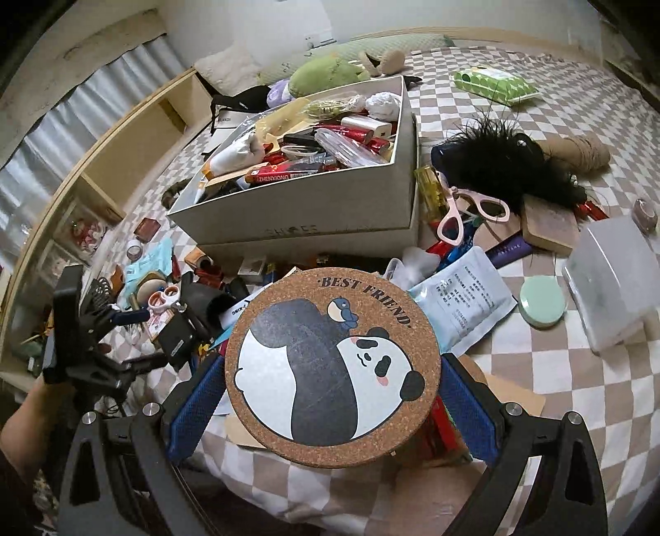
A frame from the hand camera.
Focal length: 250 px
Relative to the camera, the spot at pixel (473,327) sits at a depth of 178 millimetres.
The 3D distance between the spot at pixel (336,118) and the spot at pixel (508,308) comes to 292 millimetres.
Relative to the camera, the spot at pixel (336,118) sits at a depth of 277 millimetres.
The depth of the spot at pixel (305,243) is 268 millimetres.
